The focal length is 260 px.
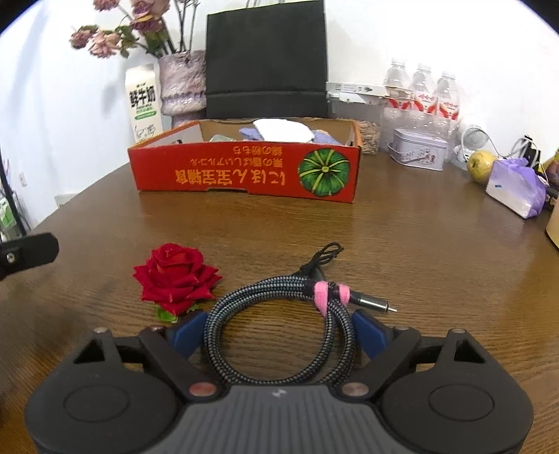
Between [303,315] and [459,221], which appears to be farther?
[459,221]

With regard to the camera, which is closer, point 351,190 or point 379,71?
point 351,190

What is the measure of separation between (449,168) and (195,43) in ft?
2.242

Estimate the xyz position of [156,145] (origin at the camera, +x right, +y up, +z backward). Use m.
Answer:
(-0.210, 0.182, -0.378)

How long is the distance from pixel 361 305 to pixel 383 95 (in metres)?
0.406

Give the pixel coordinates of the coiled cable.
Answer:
(280, 325)

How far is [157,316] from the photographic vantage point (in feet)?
0.536

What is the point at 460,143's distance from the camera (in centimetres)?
45.5

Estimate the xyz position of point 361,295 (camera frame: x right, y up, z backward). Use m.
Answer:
(0.049, -0.026, -0.151)

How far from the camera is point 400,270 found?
0.205 metres

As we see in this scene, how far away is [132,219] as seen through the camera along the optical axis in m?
0.288

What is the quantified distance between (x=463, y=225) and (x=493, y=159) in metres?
0.248

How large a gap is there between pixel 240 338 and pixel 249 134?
0.919 feet

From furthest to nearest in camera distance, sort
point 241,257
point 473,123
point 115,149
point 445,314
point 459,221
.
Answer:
point 115,149 > point 473,123 > point 459,221 > point 241,257 > point 445,314

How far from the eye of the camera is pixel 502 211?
0.305 meters

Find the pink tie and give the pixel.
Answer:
[323,295]

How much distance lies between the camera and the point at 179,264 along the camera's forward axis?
165 mm

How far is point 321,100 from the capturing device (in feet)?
1.399

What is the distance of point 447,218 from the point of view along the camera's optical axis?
27.8cm
